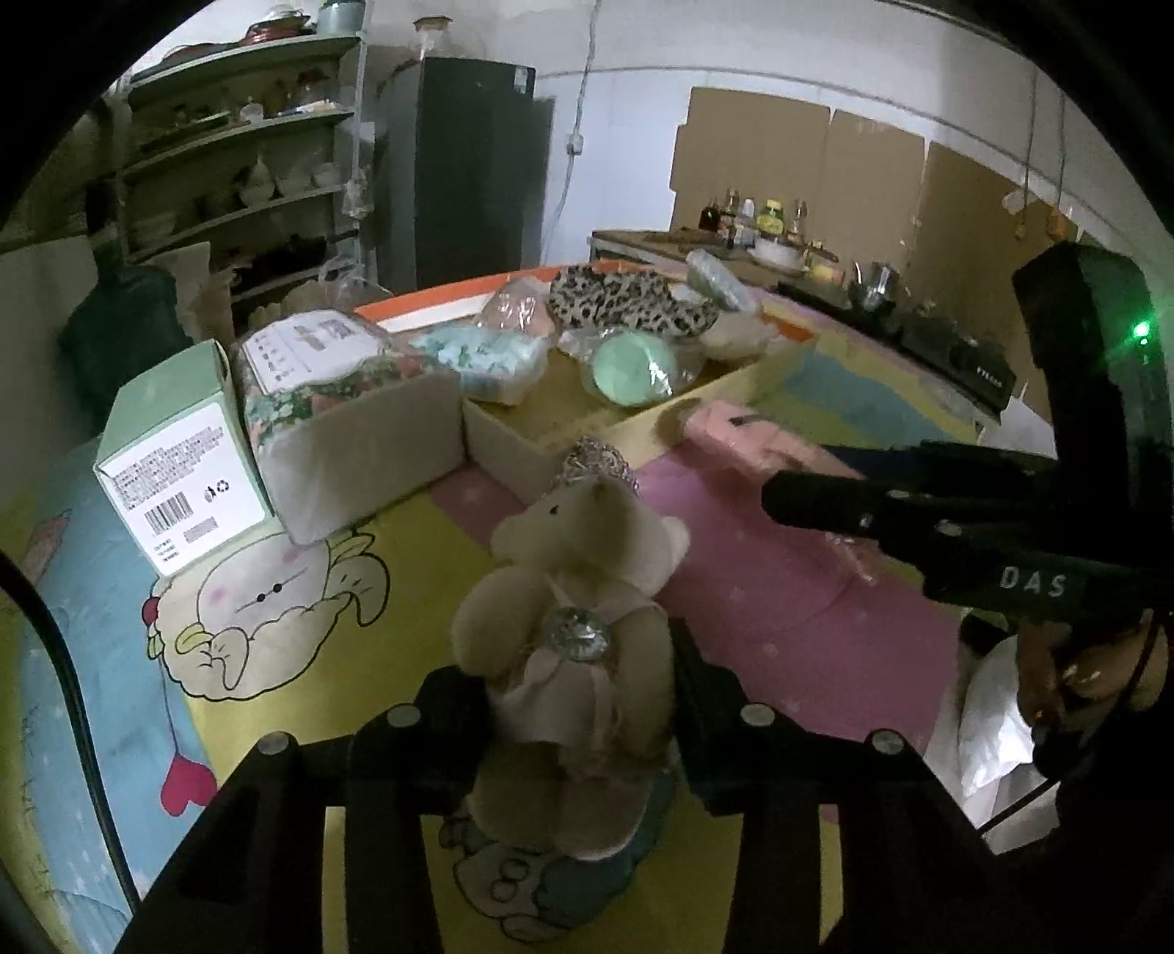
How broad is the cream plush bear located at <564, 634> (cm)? approximately 4.9 centimetres
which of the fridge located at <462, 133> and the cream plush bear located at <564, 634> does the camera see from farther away the fridge
